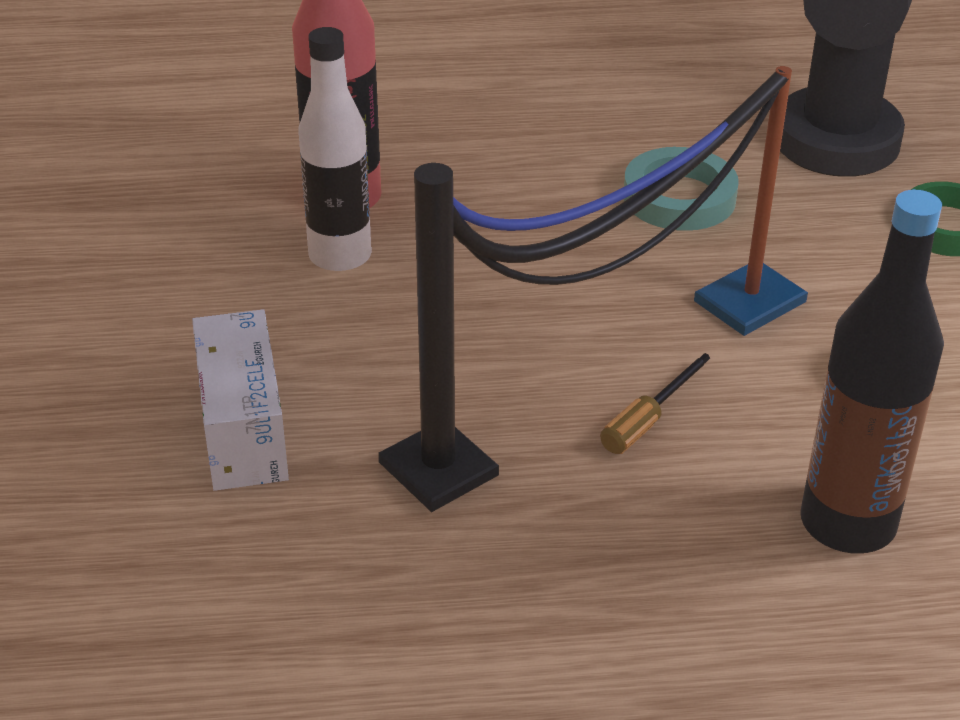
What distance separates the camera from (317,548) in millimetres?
1230

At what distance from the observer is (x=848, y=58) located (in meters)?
1.565

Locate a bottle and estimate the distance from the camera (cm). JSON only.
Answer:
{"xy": [877, 392], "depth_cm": 112.4}

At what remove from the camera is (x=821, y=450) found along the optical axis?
1.193 metres

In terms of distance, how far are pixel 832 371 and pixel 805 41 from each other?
78.9cm

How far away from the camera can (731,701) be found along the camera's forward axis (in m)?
1.121

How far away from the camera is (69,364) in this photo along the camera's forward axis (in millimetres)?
1395

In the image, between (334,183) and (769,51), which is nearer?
(334,183)

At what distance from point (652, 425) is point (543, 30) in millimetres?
683

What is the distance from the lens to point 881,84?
1.596 meters

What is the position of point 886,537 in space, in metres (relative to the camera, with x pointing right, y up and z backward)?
(0.312, -0.136, -1.227)

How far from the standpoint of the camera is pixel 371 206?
1578 mm

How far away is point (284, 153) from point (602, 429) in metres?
0.517

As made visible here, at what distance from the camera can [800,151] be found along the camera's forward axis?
1.623m

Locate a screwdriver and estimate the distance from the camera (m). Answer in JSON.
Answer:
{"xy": [643, 413], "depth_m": 1.313}

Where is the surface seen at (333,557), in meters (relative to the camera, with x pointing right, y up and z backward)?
(-0.112, -0.151, -1.223)

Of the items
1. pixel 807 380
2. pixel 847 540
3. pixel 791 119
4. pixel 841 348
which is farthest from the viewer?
pixel 791 119

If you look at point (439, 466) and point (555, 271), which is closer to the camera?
point (439, 466)

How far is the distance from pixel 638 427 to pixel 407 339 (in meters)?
0.238
